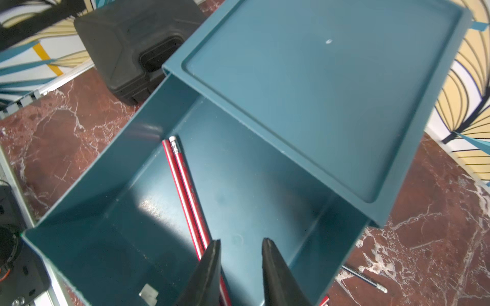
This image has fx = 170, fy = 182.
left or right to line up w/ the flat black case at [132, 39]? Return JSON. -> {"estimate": "left"}
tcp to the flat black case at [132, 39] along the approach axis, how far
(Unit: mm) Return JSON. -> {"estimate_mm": 319}
